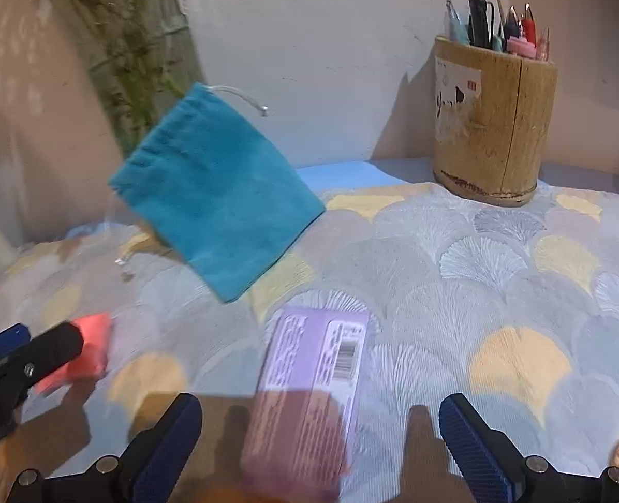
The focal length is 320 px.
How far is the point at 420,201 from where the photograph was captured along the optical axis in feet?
0.69

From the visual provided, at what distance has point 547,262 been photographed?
0.15 metres

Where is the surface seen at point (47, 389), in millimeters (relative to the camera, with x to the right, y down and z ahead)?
(-185, 84, 150)

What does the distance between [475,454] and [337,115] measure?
10.31 inches

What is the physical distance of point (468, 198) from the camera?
214 mm

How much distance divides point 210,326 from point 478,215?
182 mm

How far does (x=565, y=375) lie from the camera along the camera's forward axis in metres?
0.11

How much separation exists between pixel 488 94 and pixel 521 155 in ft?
0.16

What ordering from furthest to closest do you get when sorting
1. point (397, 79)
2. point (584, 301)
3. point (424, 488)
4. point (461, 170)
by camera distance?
1. point (397, 79)
2. point (461, 170)
3. point (584, 301)
4. point (424, 488)

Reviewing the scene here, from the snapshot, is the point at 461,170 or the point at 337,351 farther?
the point at 461,170

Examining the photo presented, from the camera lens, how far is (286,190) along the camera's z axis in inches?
7.86

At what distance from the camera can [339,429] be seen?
0.322 feet

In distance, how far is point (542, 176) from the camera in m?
0.24

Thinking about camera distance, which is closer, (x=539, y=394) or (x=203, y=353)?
(x=539, y=394)

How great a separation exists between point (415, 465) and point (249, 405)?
77 mm

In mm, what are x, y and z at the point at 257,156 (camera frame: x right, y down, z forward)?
(-33, -61, 196)

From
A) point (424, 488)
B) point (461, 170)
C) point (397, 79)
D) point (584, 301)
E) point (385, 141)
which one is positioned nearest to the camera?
point (424, 488)

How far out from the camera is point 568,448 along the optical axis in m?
0.08

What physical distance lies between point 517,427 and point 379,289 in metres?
0.10

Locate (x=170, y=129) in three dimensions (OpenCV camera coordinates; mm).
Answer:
(-82, -76, 169)

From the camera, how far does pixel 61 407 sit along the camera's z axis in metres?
0.14

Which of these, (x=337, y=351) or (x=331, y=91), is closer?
(x=337, y=351)

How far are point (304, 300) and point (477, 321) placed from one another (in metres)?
0.09
